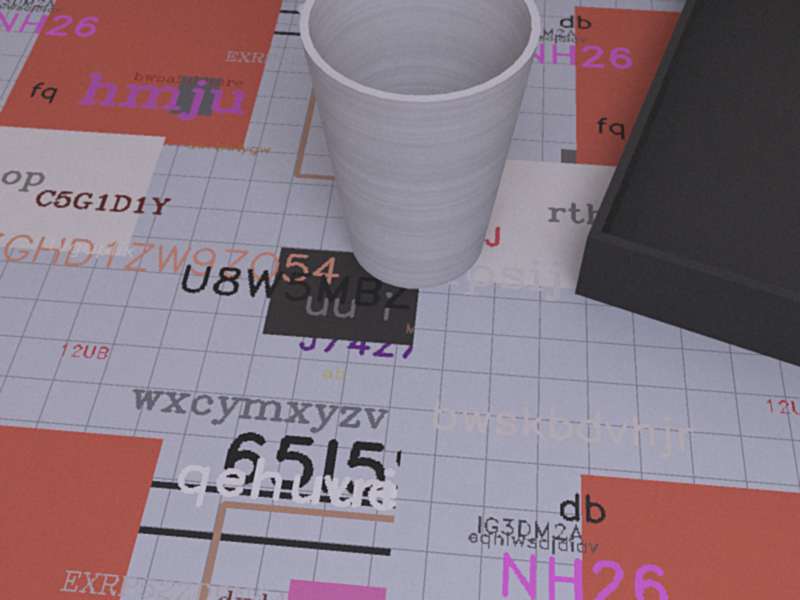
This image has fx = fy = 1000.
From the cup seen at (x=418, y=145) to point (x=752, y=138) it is 21 centimeters.
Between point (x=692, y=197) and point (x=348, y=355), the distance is 17 centimeters.
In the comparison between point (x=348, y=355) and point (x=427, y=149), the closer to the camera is point (x=427, y=149).
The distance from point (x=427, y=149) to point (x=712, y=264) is 15 centimeters.
